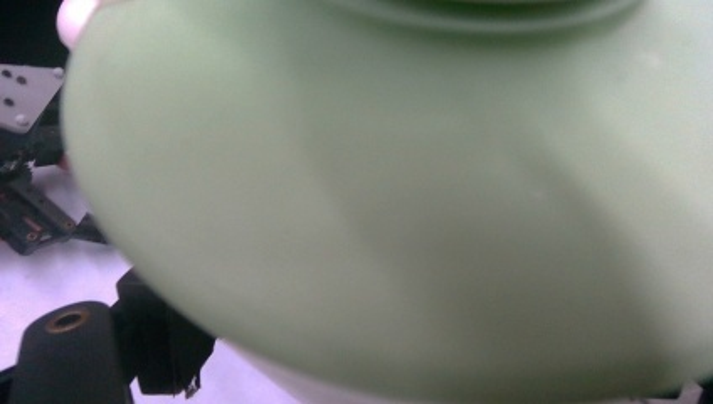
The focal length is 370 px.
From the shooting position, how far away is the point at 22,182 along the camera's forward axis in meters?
0.249

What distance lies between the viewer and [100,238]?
0.273 m

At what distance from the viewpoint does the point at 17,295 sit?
26.6cm

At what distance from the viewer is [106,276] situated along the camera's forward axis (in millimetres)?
276

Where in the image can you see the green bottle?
[404,194]

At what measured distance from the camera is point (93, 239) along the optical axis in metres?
0.270

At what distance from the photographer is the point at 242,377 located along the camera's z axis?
24.7 centimetres
